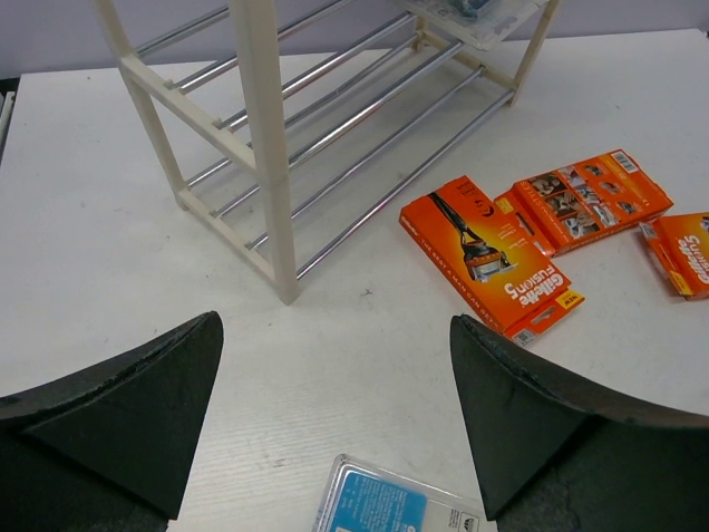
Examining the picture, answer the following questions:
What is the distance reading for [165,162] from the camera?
438mm

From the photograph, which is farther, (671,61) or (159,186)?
(671,61)

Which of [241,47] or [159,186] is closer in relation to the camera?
[241,47]

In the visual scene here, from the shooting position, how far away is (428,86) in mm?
644

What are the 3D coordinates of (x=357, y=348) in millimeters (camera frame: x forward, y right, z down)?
(434, 3, 82)

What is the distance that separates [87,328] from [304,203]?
261 millimetres

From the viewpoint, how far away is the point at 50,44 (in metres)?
0.576

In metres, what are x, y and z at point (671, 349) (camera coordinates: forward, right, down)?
(0.456, 0.334, 0.088)

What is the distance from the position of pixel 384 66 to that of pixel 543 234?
0.350 metres

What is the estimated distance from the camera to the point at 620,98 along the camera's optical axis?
66.1 cm

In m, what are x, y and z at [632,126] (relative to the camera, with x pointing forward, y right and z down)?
(0.631, 0.402, -0.201)

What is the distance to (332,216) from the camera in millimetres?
514

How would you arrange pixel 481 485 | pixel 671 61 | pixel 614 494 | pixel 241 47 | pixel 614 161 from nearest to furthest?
1. pixel 614 494
2. pixel 481 485
3. pixel 241 47
4. pixel 614 161
5. pixel 671 61

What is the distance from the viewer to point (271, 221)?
0.329 metres

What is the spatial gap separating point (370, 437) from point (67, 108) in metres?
0.565

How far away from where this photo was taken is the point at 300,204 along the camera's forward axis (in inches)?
20.44

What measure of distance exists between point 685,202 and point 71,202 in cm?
75.6

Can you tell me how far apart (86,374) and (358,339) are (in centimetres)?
35.7

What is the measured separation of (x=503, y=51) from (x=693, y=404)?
0.559m

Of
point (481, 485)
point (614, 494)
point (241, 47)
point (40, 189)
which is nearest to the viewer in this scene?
point (614, 494)

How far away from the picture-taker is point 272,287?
461mm

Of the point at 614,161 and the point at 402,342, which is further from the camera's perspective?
the point at 614,161

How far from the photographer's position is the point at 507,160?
0.579 meters
